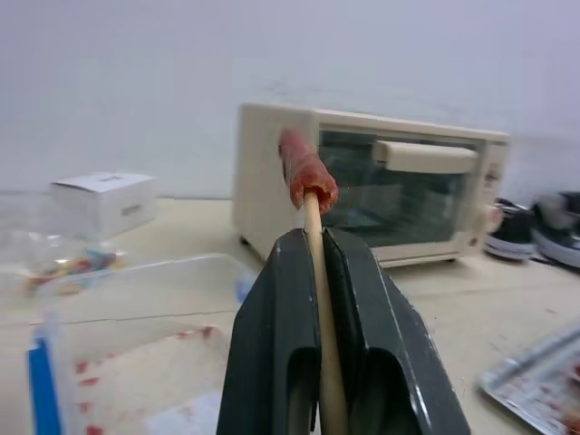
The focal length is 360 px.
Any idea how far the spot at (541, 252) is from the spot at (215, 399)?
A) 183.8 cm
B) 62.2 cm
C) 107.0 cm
B)
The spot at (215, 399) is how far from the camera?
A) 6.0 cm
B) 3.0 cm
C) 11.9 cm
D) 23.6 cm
D)
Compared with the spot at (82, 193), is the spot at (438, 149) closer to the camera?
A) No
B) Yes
B)
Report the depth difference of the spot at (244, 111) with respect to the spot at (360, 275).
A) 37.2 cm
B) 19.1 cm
A)
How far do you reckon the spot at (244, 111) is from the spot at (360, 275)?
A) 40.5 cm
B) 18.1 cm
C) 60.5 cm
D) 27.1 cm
A)
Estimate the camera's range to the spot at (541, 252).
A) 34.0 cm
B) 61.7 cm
B)
